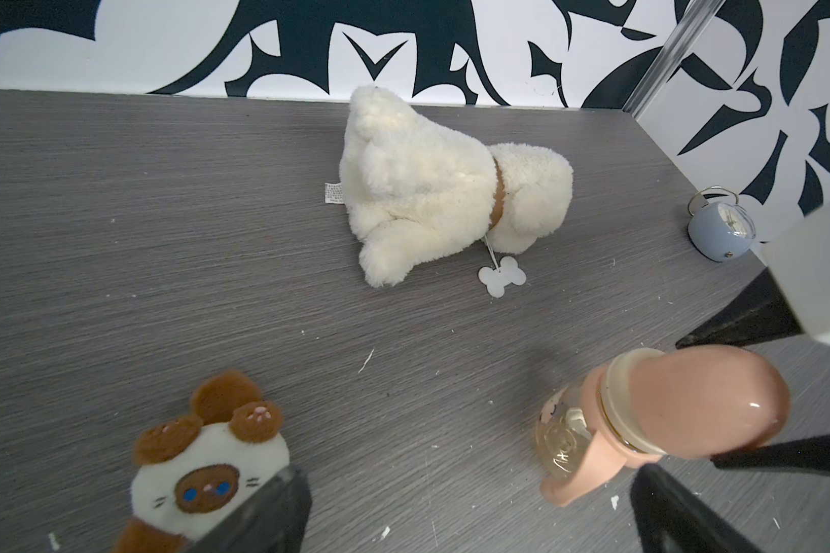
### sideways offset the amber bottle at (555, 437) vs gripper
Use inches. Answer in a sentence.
I'd say 2.7 in to the right.

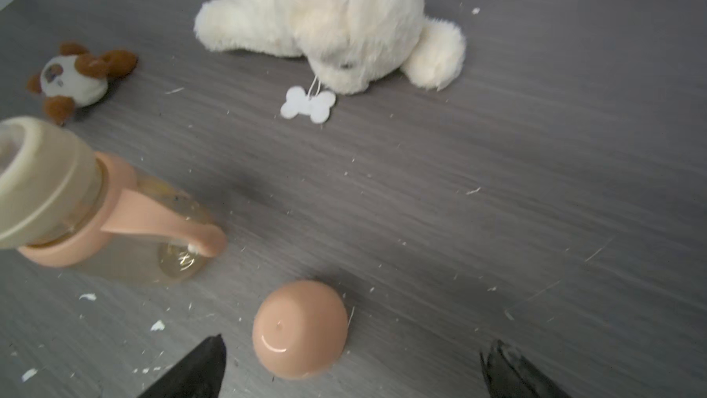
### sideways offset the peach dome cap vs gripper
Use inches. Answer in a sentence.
I'd say 1.4 in to the left.

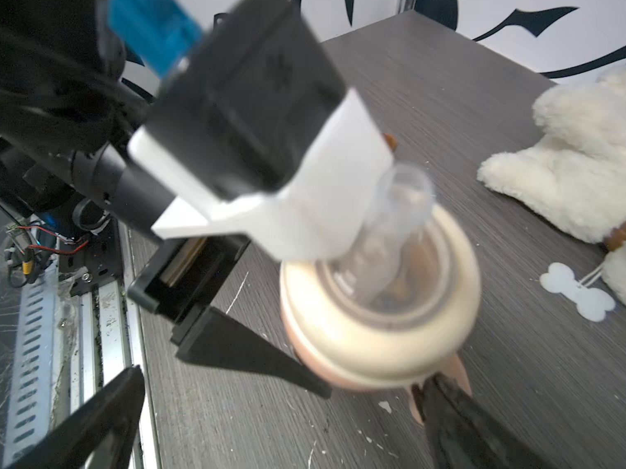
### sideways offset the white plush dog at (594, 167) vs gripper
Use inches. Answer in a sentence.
I'd say 11.2 in to the right.

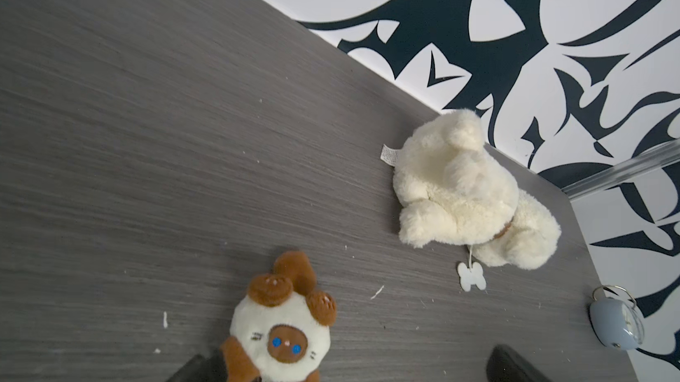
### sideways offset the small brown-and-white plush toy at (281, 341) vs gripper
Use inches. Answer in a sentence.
I'd say 1.9 in to the left.

